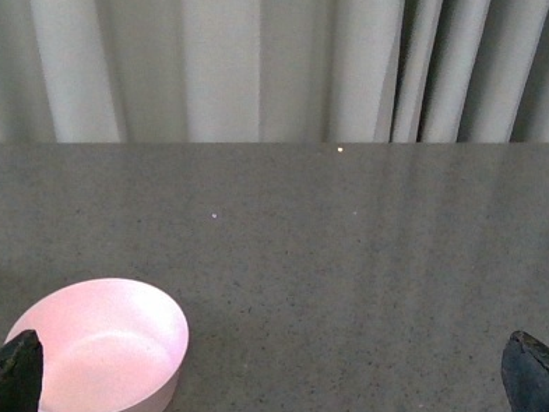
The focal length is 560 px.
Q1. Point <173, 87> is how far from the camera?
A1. The distance from the camera to point <173, 87> is 68.7 cm.

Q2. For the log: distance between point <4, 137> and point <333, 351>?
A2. Point <333, 351> lies at a distance from point <4, 137> of about 52.1 cm.

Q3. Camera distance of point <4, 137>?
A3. The estimated depth of point <4, 137> from the camera is 69.6 cm.

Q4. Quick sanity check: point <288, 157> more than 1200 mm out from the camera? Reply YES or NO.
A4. NO

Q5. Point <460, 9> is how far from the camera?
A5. Measured from the camera, point <460, 9> is 62.4 cm away.

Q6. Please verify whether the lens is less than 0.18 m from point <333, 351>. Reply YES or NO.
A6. NO

